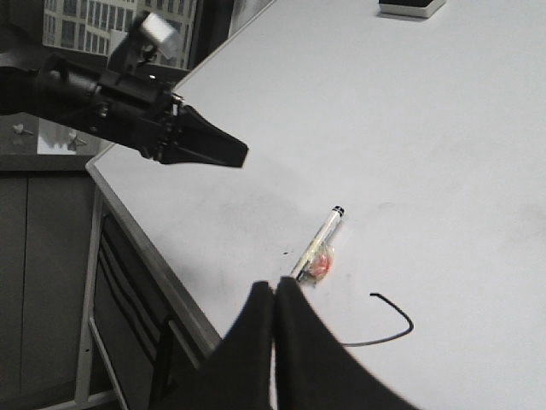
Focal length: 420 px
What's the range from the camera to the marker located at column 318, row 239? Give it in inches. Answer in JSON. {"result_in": 19.4}
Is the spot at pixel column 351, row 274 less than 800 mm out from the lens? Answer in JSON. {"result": true}
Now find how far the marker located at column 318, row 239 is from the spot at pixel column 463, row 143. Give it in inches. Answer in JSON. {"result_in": 8.2}
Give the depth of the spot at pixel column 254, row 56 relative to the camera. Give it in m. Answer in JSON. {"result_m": 0.883}
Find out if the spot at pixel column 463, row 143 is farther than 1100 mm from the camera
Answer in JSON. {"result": false}
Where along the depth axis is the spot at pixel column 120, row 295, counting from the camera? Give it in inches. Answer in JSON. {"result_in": 34.4}
